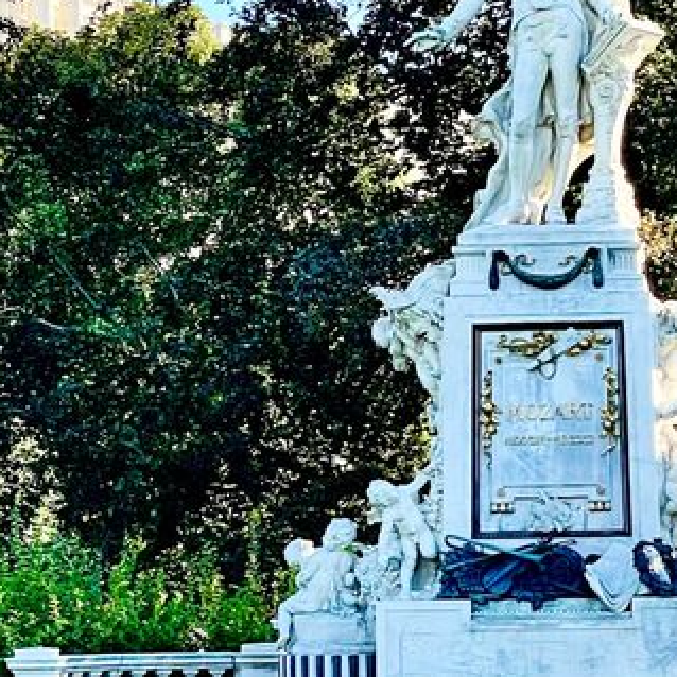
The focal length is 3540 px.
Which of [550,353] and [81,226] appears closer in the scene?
[550,353]

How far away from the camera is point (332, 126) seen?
31.3m

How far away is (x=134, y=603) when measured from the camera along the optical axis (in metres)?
26.5

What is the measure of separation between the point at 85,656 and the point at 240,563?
9.95 meters

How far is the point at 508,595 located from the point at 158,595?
7.14 metres

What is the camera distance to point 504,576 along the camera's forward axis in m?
20.5

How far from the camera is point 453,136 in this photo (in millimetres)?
31099

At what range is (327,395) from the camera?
31.0m

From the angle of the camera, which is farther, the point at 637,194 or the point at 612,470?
the point at 637,194

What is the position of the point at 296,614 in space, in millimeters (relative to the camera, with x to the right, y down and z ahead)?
(-256, 1659, 21341)

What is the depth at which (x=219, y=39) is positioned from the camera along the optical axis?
6309 centimetres

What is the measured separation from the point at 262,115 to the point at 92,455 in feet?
11.8

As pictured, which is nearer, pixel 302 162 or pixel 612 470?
pixel 612 470

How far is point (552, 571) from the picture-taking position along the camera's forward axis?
67.2ft

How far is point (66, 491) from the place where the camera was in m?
32.9

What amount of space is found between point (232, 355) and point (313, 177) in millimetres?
1761

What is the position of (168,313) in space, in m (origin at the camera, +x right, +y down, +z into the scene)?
(-1.57, -0.23, 32.67)

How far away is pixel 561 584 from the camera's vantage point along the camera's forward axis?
20.5 meters

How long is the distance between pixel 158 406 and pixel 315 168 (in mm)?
2633

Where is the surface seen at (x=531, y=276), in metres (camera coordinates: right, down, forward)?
(1.15, -0.37, 21.09)

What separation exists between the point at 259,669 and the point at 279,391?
8.95m
